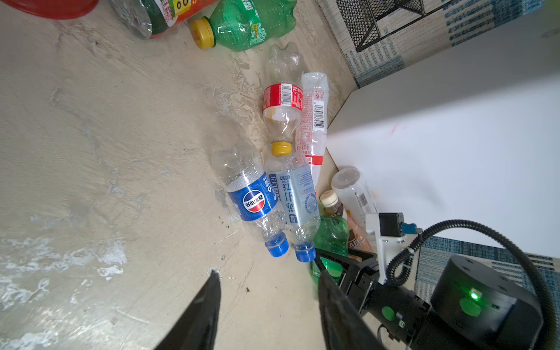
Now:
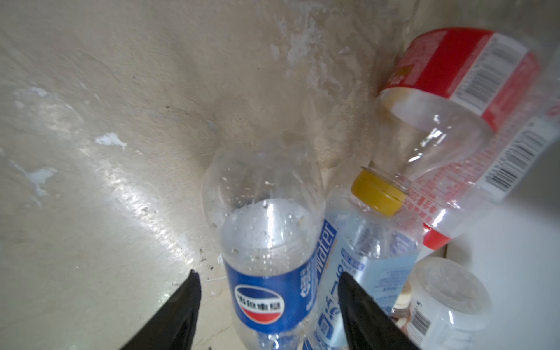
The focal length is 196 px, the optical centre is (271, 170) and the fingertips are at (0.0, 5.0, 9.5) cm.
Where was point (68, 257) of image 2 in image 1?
[158, 242]
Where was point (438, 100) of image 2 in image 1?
[279, 107]
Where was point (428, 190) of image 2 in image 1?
[302, 141]
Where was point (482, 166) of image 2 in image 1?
[311, 122]
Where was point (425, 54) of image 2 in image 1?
[268, 95]
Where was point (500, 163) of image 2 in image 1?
[315, 119]
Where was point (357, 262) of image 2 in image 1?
[286, 176]
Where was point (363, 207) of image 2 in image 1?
[279, 156]
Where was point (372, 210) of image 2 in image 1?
[283, 156]
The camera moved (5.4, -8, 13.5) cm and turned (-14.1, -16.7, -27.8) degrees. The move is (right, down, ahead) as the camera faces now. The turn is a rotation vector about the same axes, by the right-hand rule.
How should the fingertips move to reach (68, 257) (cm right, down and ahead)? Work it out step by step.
Same point in image 1: (158, 242)
Lens distortion: small
Corrected for the turn = (158, 242) rotated by (14.1, 16.7, 27.8) degrees = (219, 148)
Shift in x = 219 − 68 = 151 px
Pixels from centre = 219 − 271 = -52 px
Depth = (focal length × move right − pixels from centre × move ahead) / shift = (196 × 5.4 − (-52) × 13.5) / 151 = (1058.4 − (-702)) / 151 = 1760.4 / 151 = 11.7 cm
Right of the camera ≈ -12.1 cm
Down from the camera ≈ 4.9 cm
From the fingertips = (right, down, depth) − fingertips = (-12.1, 4.9, 11.7) − (0.0, 5.0, 9.5) = (-12.1, -0.1, 2.2) cm
If I closed now, would that point be between the fingertips? no
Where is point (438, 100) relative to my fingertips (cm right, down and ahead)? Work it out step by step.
Same point in image 1: (279, 107)
Lens distortion: small, but non-square pixels can throw off triangulation
Depth ≈ 9.5 cm
Right of the camera ≈ 8.1 cm
Down from the camera ≈ -3.2 cm
From the fingertips = (right, down, depth) − fingertips = (8.1, -3.2, 9.5) − (0.0, 5.0, 9.5) = (8.1, -8.2, 0.0) cm
If I closed now, would that point be between the fingertips? no
